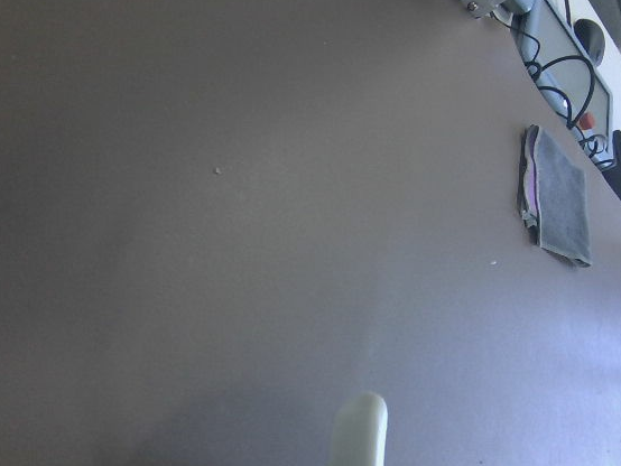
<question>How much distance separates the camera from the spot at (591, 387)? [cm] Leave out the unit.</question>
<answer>54.2</answer>
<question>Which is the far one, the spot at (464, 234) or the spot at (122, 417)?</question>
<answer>spot at (464, 234)</answer>
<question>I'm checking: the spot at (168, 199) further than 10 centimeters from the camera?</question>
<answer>Yep.</answer>
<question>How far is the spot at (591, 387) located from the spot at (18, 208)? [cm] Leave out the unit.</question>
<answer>55.6</answer>
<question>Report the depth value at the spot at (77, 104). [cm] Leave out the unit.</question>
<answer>23.6</answer>
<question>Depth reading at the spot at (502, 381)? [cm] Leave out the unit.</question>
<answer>42.8</answer>
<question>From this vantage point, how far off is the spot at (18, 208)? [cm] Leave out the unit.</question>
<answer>21.0</answer>
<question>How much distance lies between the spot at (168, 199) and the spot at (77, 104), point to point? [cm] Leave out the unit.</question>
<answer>5.8</answer>
